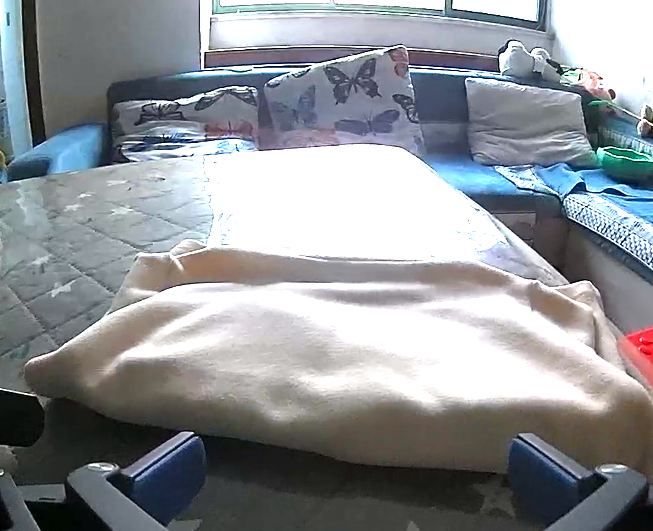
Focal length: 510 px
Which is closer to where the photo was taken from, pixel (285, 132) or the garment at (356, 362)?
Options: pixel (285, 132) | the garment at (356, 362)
the garment at (356, 362)
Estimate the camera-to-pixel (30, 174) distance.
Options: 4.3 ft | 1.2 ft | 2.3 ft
4.3 ft
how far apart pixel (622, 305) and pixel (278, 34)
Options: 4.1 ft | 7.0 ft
7.0 ft
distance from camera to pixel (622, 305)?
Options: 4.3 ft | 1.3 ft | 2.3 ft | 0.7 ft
4.3 ft
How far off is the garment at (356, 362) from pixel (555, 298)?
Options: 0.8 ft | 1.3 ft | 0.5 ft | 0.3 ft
0.5 ft
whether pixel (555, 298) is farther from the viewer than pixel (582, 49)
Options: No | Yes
No
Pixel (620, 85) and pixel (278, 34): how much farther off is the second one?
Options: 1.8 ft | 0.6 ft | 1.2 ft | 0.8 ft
1.2 ft
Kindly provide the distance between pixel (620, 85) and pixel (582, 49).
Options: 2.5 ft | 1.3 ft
1.3 ft
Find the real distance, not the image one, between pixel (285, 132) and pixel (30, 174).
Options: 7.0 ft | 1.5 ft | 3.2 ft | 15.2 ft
3.2 ft
